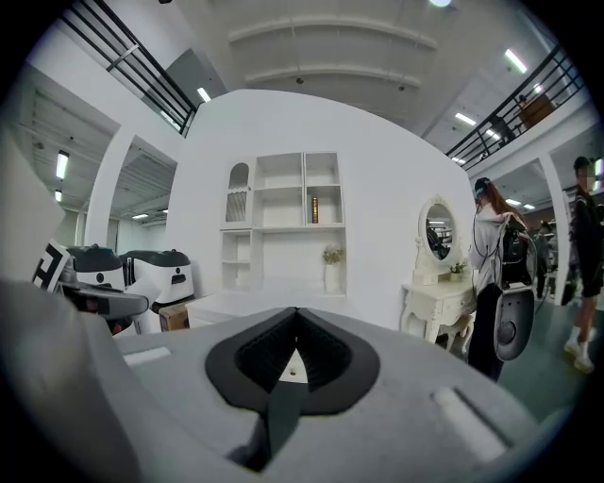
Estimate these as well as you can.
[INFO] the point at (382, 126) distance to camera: 1.29 m
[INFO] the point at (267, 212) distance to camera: 1.30 m
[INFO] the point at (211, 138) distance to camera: 1.45 m
